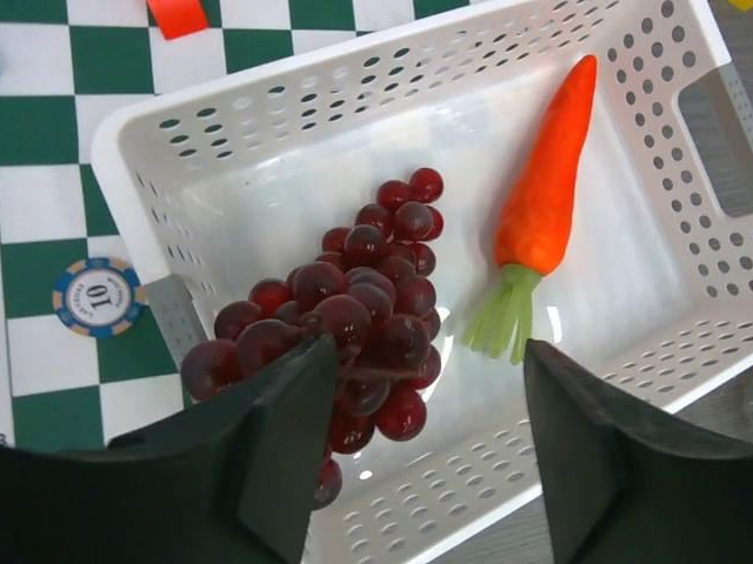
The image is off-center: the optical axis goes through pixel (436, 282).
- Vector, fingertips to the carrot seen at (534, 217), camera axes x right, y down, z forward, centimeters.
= (5.7, -5.4, 12.7)
